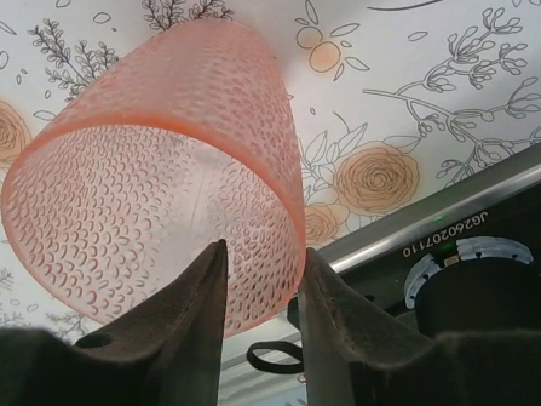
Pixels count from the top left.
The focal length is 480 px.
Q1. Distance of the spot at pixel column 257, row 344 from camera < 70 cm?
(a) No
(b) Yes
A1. b

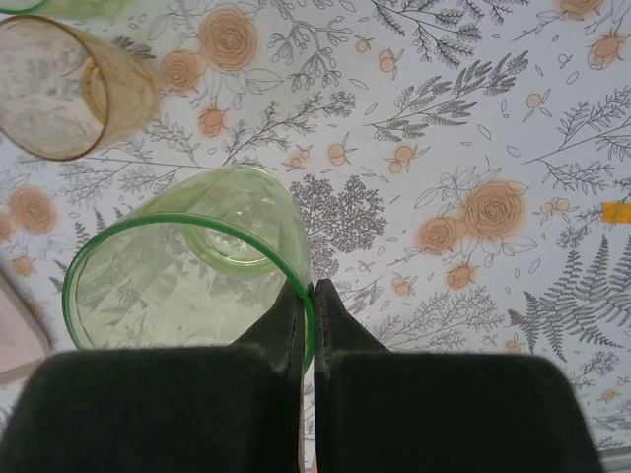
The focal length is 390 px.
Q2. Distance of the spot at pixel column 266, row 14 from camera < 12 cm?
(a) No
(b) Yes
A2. a

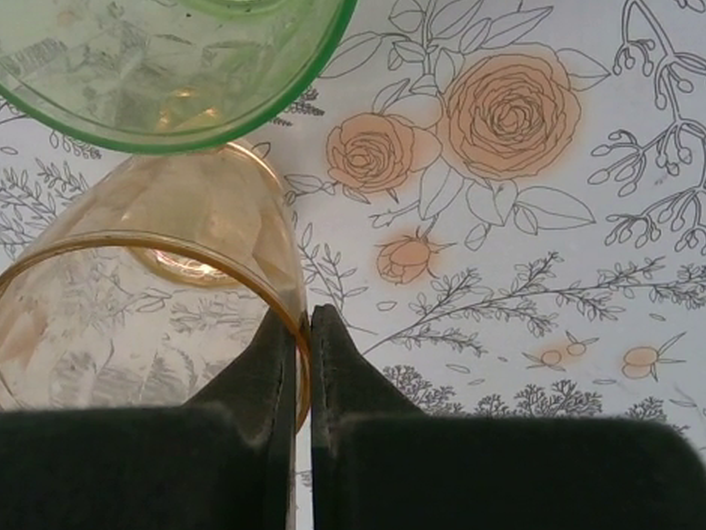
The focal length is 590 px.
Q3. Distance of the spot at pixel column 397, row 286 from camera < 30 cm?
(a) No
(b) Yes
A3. b

